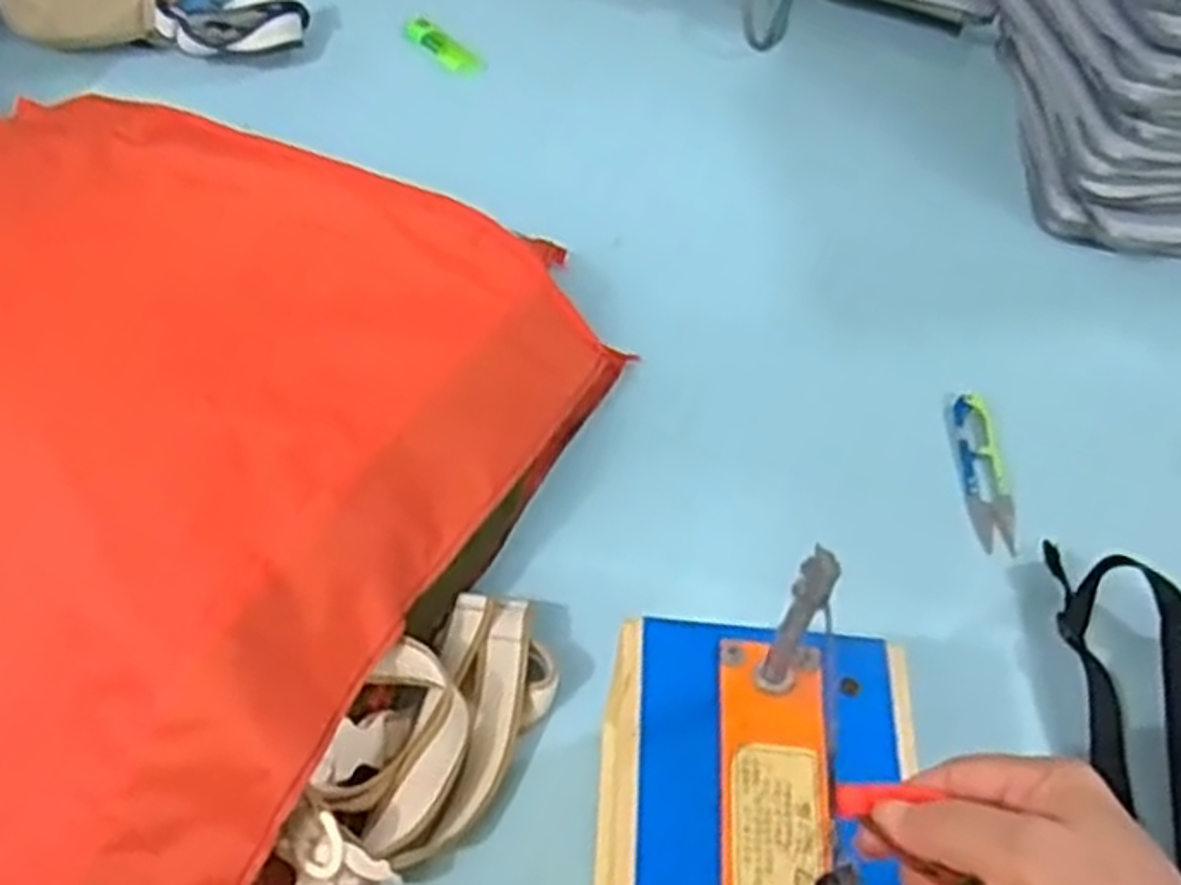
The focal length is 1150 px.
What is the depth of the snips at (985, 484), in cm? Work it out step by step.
Opposite edges: (974, 394), (1011, 555)
Physical size ~ 10.6 cm
Size in pixels = sqrt((1011 - 974)**2 + (555 - 394)**2) = 165 px
Depth = focal length * physical size / size in pixels = 1150 * 10.6 / 165 = 73.9 cm
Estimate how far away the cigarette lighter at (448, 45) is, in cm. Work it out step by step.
Opposite edges: (407, 21), (475, 72)
Physical size ~ 7.0 cm
Size in pixels = sqrt((475 - 407)**2 + (72 - 21)**2) = 85 px
Depth = focal length * physical size / size in pixels = 1150 * 7.0 / 85 = 94.7 cm
